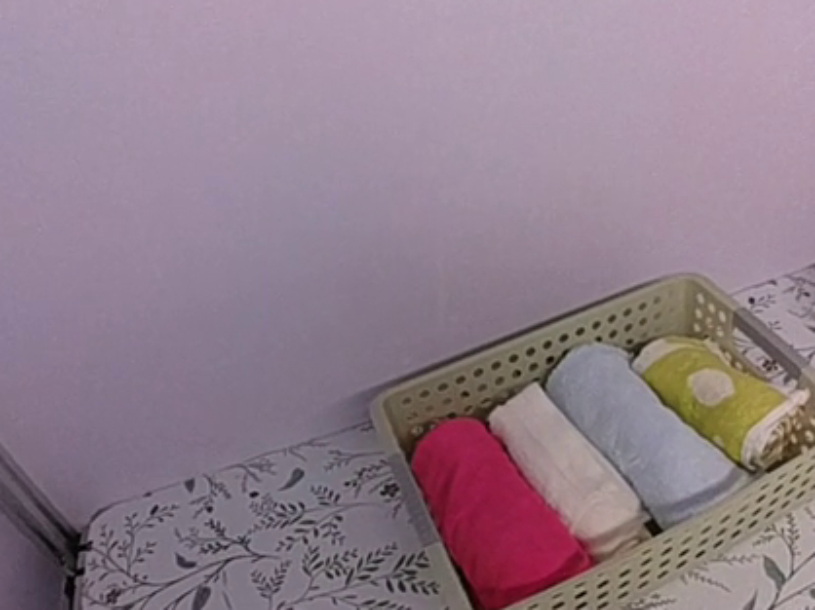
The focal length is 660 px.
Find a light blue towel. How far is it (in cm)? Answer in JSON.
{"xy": [677, 470], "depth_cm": 41.7}
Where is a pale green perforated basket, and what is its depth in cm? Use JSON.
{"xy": [681, 305], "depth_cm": 54.6}
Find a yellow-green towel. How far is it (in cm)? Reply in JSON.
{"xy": [724, 402], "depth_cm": 43.9}
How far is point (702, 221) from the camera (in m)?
0.563
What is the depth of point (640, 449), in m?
0.441
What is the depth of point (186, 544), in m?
0.527
